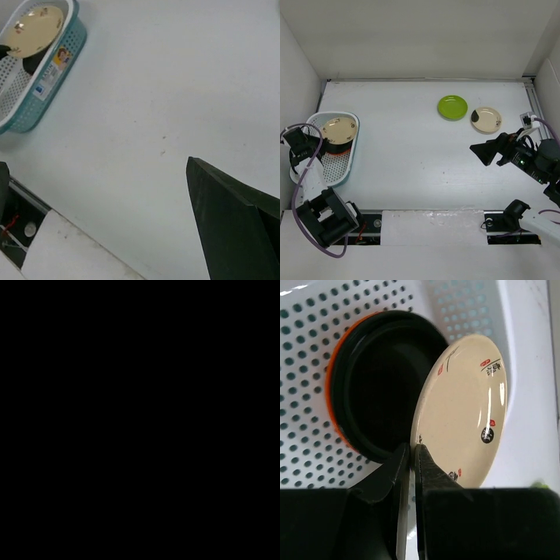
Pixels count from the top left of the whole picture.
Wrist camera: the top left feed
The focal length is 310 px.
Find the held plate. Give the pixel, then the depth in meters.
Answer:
[33,27], 0.677 meters

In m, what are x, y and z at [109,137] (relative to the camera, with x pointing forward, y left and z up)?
(0.581, 0.058, 0.005)

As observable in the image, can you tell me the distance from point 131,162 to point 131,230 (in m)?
0.113

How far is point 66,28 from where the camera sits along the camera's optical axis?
635 millimetres

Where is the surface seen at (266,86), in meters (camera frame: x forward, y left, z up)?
(0.475, -0.185, 0.079)

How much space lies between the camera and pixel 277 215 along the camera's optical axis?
8.3 centimetres

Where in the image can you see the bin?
[23,72]

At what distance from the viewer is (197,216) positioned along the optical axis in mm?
137

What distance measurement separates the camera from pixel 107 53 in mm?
668

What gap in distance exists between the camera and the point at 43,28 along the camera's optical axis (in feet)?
2.169

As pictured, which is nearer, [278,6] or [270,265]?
[270,265]

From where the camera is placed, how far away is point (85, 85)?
0.665 metres

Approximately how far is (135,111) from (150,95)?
39 millimetres

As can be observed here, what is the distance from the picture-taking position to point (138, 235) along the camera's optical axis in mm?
486

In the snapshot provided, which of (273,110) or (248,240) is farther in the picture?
(273,110)

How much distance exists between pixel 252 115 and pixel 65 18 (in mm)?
453

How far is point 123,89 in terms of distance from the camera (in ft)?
1.995

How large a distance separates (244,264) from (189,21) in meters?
0.565

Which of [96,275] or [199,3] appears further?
[199,3]
